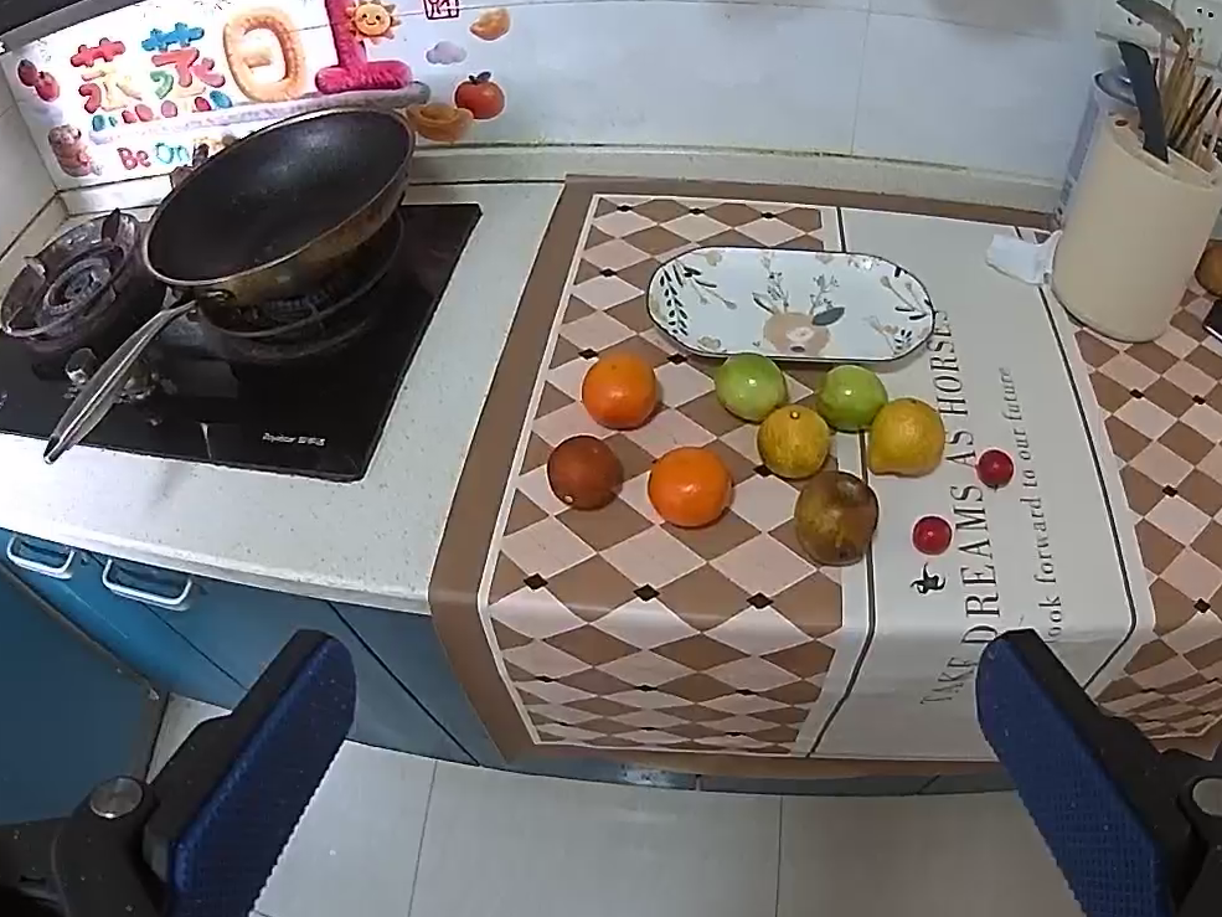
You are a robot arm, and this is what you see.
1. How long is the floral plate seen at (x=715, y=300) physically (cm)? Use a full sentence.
Along its longest axis, the floral plate seen at (x=715, y=300) measures 28 cm.
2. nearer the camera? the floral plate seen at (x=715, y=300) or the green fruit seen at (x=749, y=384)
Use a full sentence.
When the floral plate seen at (x=715, y=300) and the green fruit seen at (x=749, y=384) are compared by distance to the camera, the closer is the green fruit.
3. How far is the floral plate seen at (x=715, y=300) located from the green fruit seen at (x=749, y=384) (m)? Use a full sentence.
A string stretched from the floral plate seen at (x=715, y=300) to the green fruit seen at (x=749, y=384) would measure 0.15 m.
